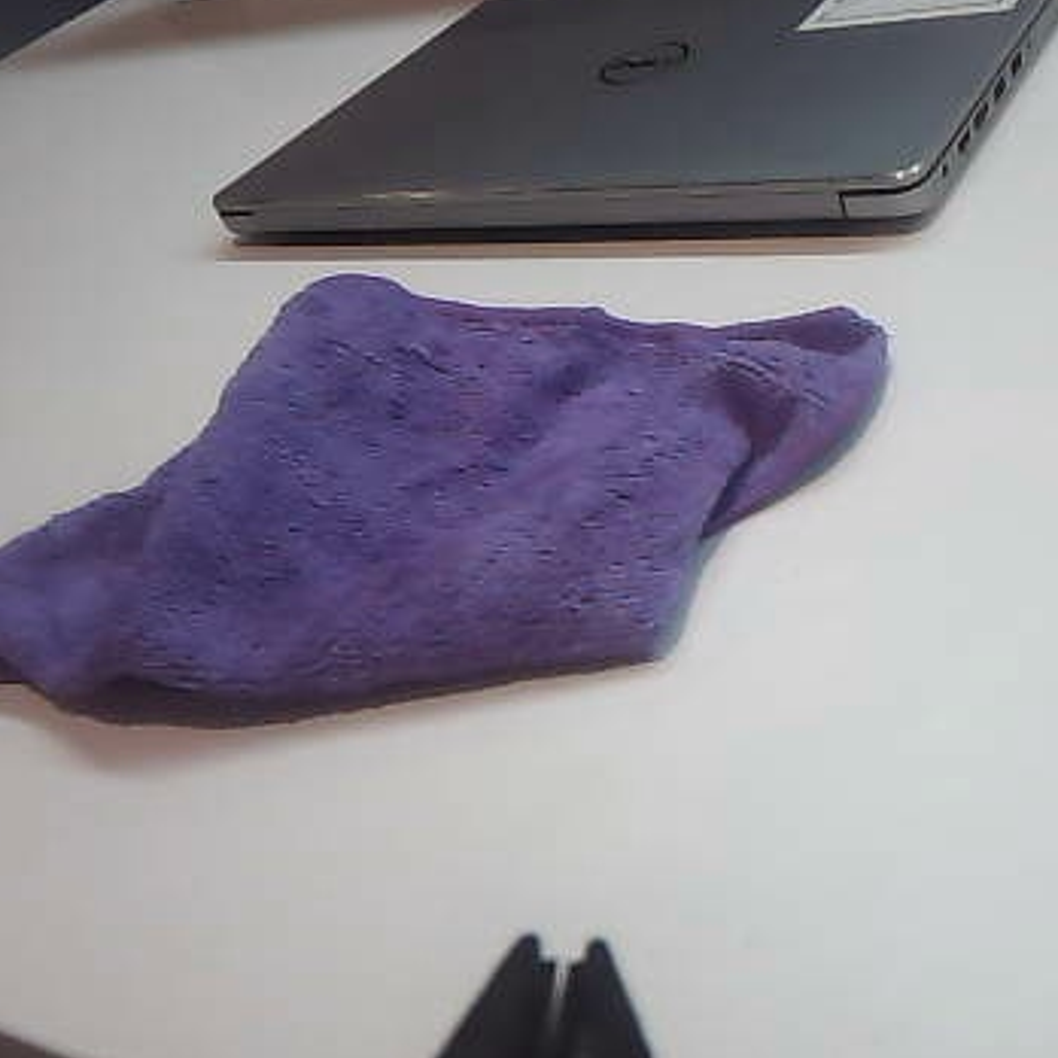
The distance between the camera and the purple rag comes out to 36.9 cm.
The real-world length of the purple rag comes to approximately 24.1 cm.
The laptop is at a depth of 50.7 cm.
